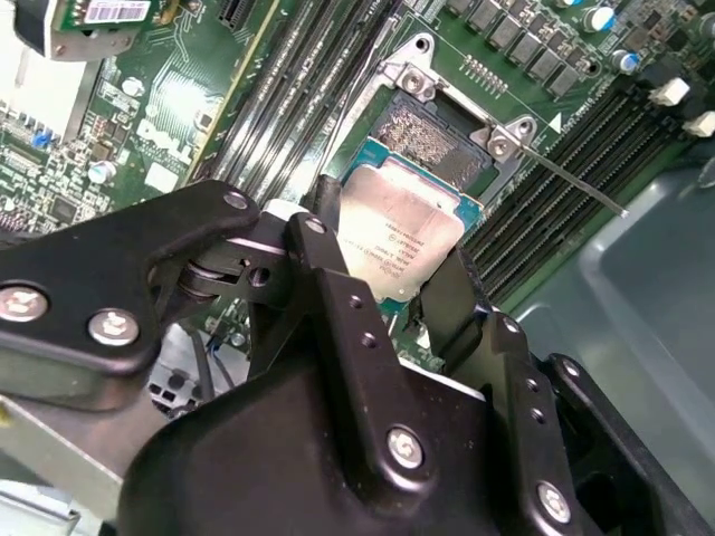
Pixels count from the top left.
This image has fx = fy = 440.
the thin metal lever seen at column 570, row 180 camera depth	193mm.
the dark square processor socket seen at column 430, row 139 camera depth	193mm.
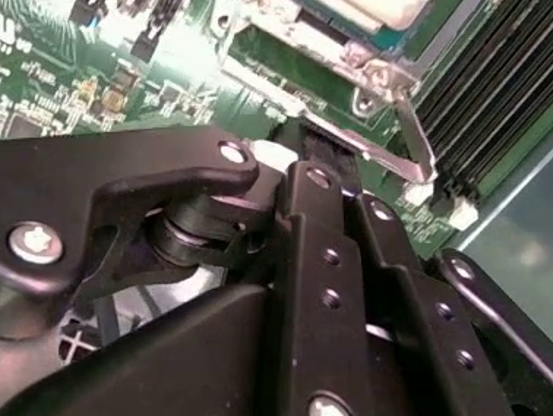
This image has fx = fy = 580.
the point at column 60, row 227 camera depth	77mm.
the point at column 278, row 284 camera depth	92mm.
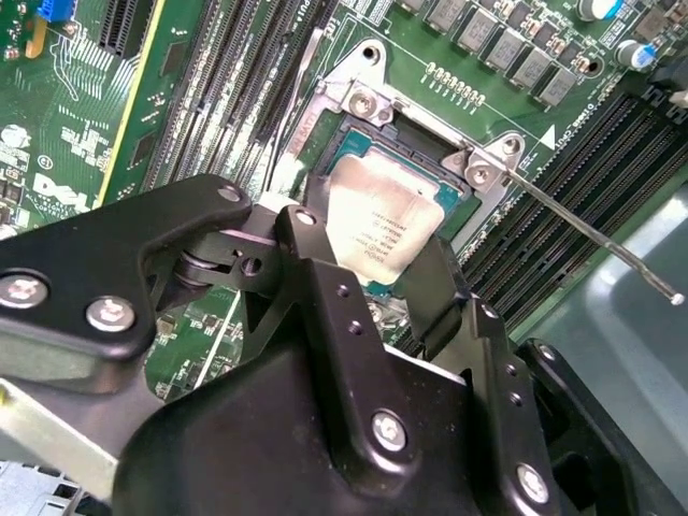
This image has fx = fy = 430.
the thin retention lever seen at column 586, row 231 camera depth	107mm.
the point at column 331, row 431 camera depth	65mm.
